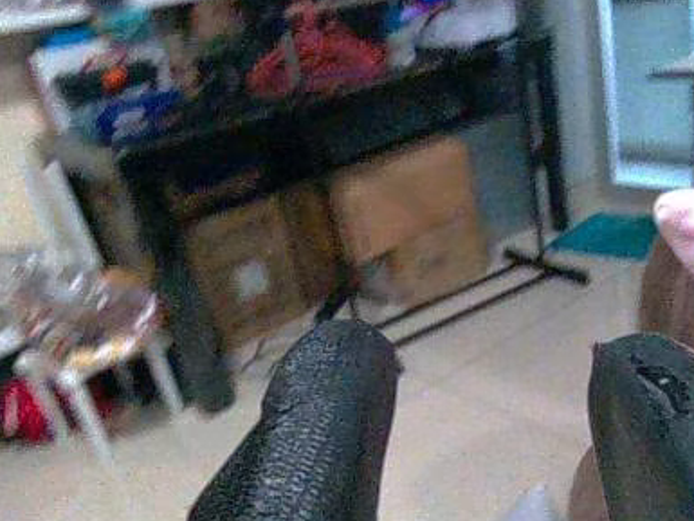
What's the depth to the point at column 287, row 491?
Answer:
0.06 m
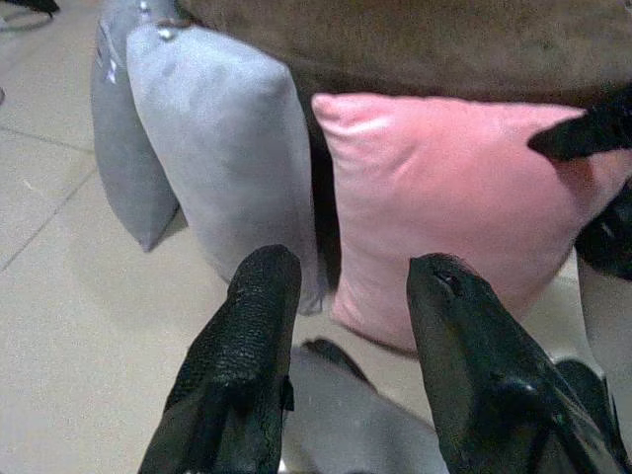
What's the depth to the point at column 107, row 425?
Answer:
0.59 m
